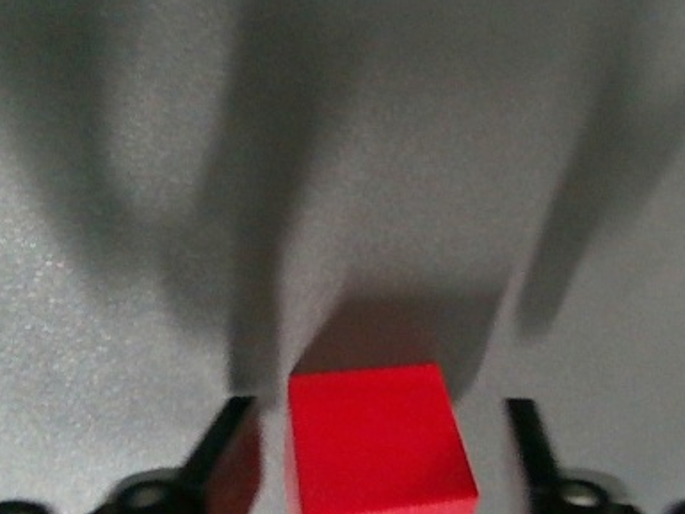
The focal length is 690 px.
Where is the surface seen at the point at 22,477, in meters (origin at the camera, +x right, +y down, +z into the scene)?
(-0.072, 0.049, 0.167)

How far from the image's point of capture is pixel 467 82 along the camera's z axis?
0.114 metres

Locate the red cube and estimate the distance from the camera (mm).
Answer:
(374, 479), 140 mm

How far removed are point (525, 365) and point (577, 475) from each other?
0.158ft

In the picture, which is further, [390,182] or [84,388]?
[84,388]

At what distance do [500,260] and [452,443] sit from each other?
0.040 meters

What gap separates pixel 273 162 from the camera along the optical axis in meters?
0.120

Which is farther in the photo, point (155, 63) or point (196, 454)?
point (196, 454)

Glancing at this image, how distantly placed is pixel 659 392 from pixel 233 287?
0.124 metres

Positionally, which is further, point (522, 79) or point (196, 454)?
point (196, 454)

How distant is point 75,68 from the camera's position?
0.104 meters

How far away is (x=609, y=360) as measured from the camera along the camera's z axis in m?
0.173

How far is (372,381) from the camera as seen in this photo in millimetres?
157

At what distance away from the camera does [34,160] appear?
11.4 cm

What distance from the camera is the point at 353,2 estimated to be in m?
0.102

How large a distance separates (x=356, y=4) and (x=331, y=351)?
79 millimetres

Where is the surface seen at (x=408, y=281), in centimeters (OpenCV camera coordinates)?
(1.4, 0.5, 14.4)

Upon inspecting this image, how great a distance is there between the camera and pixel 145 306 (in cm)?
13.8
